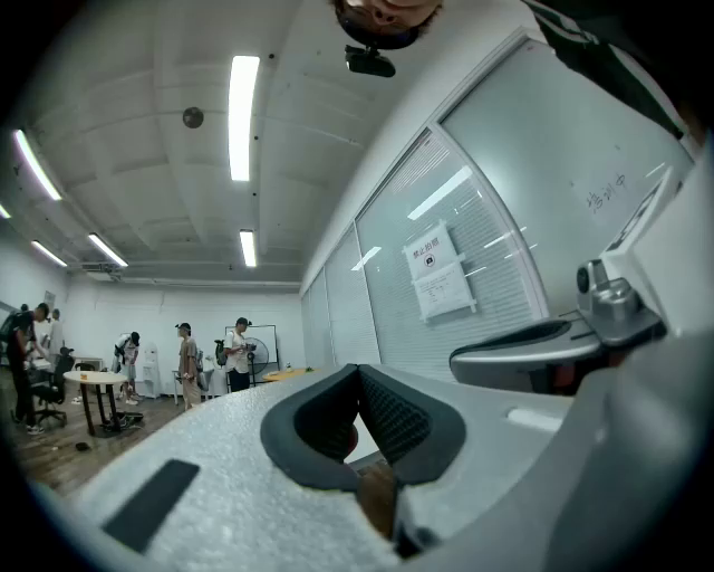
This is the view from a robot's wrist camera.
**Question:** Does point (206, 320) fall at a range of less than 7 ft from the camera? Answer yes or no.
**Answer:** no

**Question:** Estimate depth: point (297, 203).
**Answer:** approx. 9 ft

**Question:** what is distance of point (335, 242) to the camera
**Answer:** approx. 7 ft

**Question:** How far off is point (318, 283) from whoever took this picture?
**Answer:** approx. 10 ft

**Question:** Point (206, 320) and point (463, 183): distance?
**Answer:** approx. 17 ft

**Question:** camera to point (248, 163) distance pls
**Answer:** approx. 4 ft

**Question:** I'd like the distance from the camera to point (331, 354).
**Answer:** approx. 8 ft

